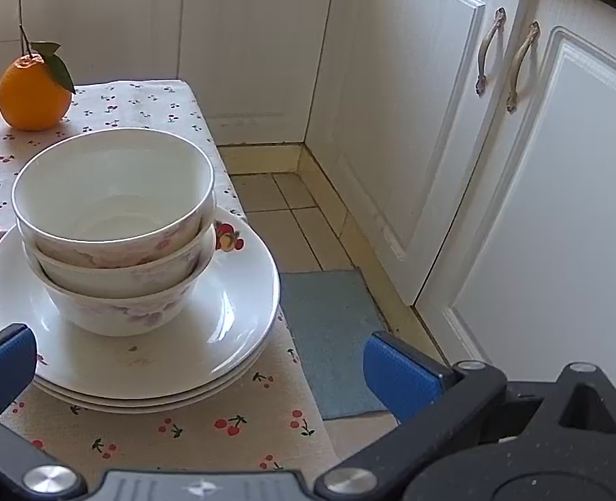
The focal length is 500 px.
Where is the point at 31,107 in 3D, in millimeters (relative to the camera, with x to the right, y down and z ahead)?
(-272, -143, 442)

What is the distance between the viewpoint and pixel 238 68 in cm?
122.9

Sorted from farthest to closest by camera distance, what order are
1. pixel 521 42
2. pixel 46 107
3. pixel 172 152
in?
pixel 521 42, pixel 46 107, pixel 172 152

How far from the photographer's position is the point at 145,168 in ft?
0.936

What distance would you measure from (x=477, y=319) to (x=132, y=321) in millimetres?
716

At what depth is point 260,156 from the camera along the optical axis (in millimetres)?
1431

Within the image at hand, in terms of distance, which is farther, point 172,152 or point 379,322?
point 379,322

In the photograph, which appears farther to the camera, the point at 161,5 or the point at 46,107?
the point at 161,5

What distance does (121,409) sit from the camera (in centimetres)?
24.0

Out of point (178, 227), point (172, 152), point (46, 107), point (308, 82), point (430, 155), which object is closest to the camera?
point (178, 227)

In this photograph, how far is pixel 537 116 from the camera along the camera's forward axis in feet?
2.219

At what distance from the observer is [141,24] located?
3.478ft

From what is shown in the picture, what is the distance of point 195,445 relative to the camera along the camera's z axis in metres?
0.266

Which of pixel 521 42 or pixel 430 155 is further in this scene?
pixel 430 155

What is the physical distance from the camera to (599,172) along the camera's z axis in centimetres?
58.6

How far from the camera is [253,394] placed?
30.2 centimetres

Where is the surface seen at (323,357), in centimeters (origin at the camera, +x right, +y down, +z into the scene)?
(3.5, 21.7, 102.8)

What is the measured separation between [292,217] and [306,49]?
0.444m

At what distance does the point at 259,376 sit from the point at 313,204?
1.121m

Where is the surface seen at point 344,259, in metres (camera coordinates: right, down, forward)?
(0.090, 0.021, 1.266)

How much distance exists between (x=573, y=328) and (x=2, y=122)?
77.8 centimetres

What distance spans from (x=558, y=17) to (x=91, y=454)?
2.382ft

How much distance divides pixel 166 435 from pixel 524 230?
0.635 meters
